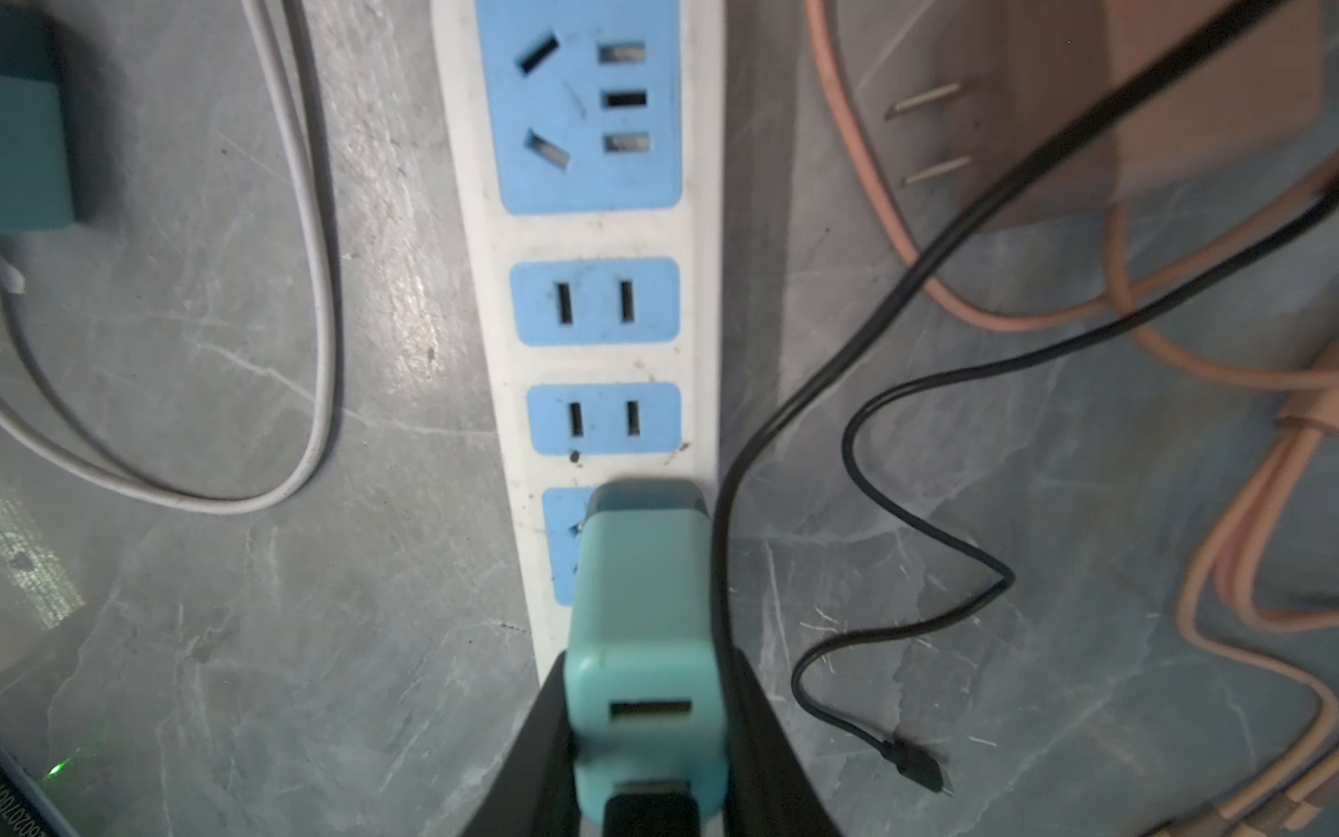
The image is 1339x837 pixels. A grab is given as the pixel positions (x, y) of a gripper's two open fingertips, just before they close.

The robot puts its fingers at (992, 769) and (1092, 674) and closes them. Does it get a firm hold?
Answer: No

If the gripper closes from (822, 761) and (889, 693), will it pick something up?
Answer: No

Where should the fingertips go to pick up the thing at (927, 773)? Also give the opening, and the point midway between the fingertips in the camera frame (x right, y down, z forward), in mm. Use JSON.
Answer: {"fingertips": [[883, 776], [930, 727]], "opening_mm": 30, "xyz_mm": [96, 122, 178]}

